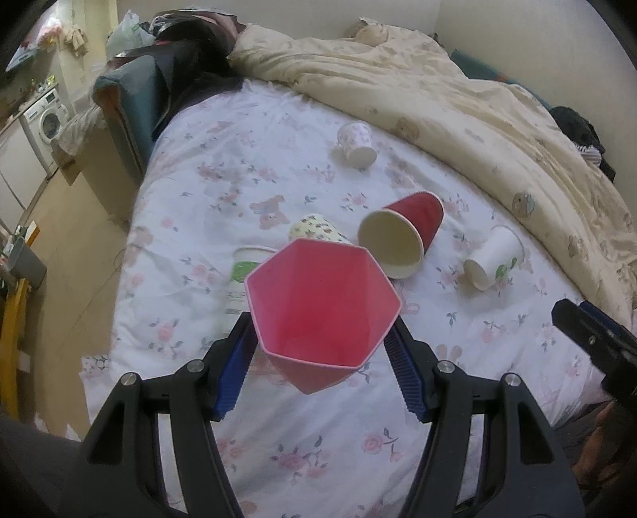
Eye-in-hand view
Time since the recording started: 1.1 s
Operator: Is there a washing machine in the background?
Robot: Yes, a white washing machine is visible at the upper left.
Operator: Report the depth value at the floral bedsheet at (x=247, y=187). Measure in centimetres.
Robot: 36.2 centimeters
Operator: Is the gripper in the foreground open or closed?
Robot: The gripper is open, with its fingers spread apart around a pink cup.
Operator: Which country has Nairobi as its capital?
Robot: Kenya
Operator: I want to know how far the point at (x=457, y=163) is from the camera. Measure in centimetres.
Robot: 41.6 centimeters
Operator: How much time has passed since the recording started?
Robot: 1.1 seconds
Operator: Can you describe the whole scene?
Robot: A black gripper reaches over a bed covered with a white floral sheet, with a pink geometric cup between its fingers. Several other cups are scattered on the bed, and a cream blanket is bunched up toward the back. A washing machine and a tan floor can be seen on the left.
